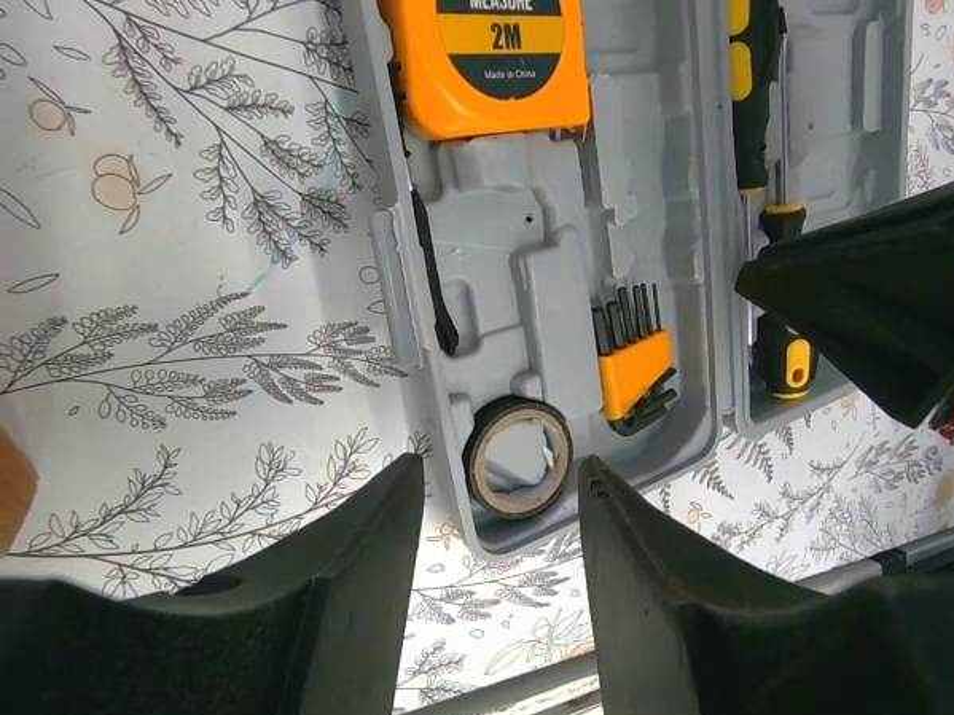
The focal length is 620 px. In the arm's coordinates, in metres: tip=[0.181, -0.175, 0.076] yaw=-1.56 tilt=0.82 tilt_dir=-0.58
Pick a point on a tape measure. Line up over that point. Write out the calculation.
Tape measure: pixel (489, 67)
Where the gripper would land: (395, 407)
Error right in the image ≈ 0.020 m
Error up in the image ≈ 0.101 m
Image right, in the arm's axes = (cos(yaw), sin(yaw)) = (cos(-1.56), sin(-1.56)) = (0.011, -1.000)
Image up, in the arm's axes = (-sin(yaw), cos(yaw)) = (1.000, 0.011)
Move = error right × image right + error up × image up = 0.020 × (0.011, -1.000) + 0.101 × (1.000, 0.011) = (0.101, -0.019) m
New position = tip + move = (0.181, -0.175) + (0.101, -0.019) = (0.282, -0.194) m
Length of the move = √(0.101² + (-0.019)²) = 0.103 m
Lined up to begin with (within 0.02 m)? 0.103 ≥ 0.02, so no
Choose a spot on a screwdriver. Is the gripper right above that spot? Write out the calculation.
Screwdriver: pixel (784, 357)
Where the gripper would land: (395, 407)
Error right in the image ≈ 0.166 m
Error up in the image ≈ 0.006 m
Image right, in the arm's axes = (cos(yaw), sin(yaw)) = (cos(-1.56), sin(-1.56)) = (0.011, -1.000)
Image up, in the arm's axes = (-sin(yaw), cos(yaw)) = (1.000, 0.011)
Move = error right × image right + error up × image up = 0.166 × (0.011, -1.000) + 0.006 × (1.000, 0.011) = (0.008, -0.166) m
New position = tip + move = (0.181, -0.175) + (0.008, -0.166) = (0.189, -0.341) m
Length of the move = √(0.008² + (-0.166)²) = 0.166 m
Lined up (within 0.02 m)? 0.166 ≥ 0.02, so no
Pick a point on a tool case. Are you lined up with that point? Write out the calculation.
Tool case: pixel (547, 222)
Where the gripper would land: (395, 407)
Error right in the image ≈ 0.049 m
Error up in the image ≈ 0.060 m
Image right, in the arm's axes = (cos(yaw), sin(yaw)) = (cos(-1.56), sin(-1.56)) = (0.011, -1.000)
Image up, in the arm's axes = (-sin(yaw), cos(yaw)) = (1.000, 0.011)
Move = error right × image right + error up × image up = 0.049 × (0.011, -1.000) + 0.060 × (1.000, 0.011) = (0.061, -0.048) m
New position = tip + move = (0.181, -0.175) + (0.061, -0.048) = (0.242, -0.223) m
Length of the move = √(0.061² + (-0.048)²) = 0.078 m
Lined up (within 0.02 m)? 0.078 ≥ 0.02, so no
